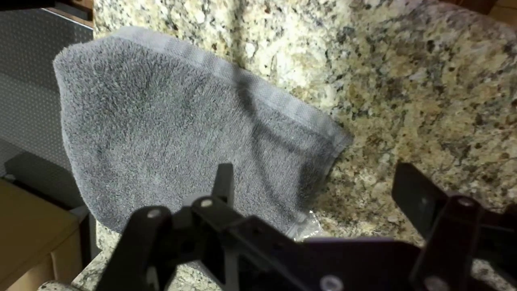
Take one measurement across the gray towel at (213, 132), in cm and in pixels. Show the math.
Actual span ≈ 32.5 cm
Opposite edges: (62, 127), (351, 137)
Span in pixels = sqrt((351 - 62)^2 + (137 - 127)^2) = 289 px
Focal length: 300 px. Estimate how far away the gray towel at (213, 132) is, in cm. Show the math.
Distance from the camera = focal length * actual span / span in pixels = 300 * 32.5 / 289 = 33.7 cm
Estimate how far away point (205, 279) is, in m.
0.47
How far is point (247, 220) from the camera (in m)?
0.10
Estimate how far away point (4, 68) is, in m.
1.49
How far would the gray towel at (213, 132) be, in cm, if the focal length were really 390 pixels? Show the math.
Distance from the camera = focal length * actual span / span in pixels = 390 * 32.5 / 289 = 43.9 cm
